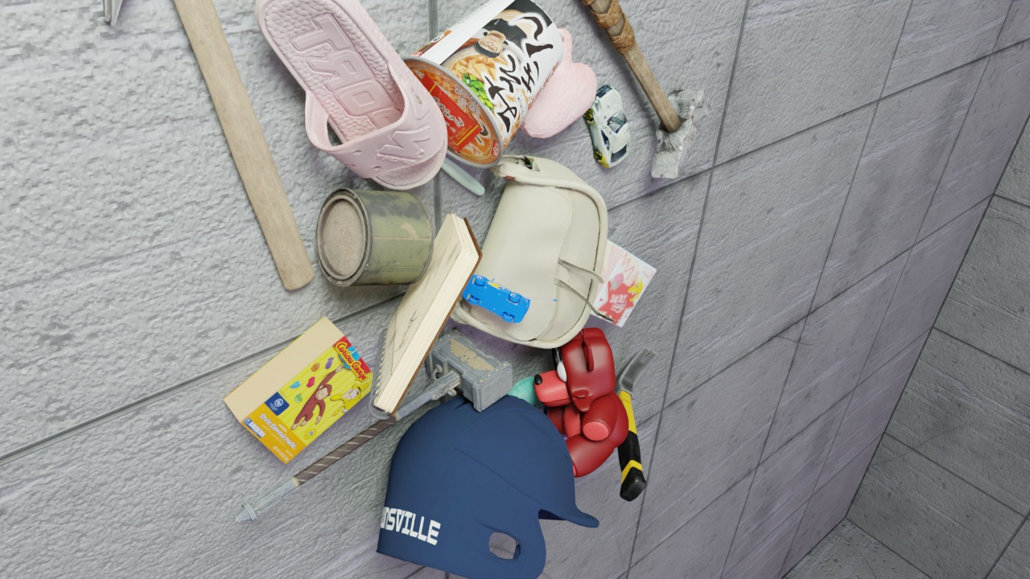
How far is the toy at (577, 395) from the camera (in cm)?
98.7
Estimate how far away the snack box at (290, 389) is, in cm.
75.5
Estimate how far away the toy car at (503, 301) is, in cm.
81.3
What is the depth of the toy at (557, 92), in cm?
77.4
